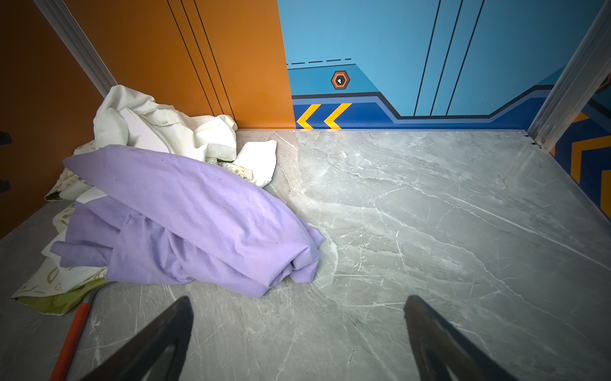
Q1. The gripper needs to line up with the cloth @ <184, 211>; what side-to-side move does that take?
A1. left: 181 millimeters

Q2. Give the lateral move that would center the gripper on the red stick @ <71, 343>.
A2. left: 311 millimeters

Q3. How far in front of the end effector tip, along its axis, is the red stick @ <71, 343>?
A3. about 112 millimeters

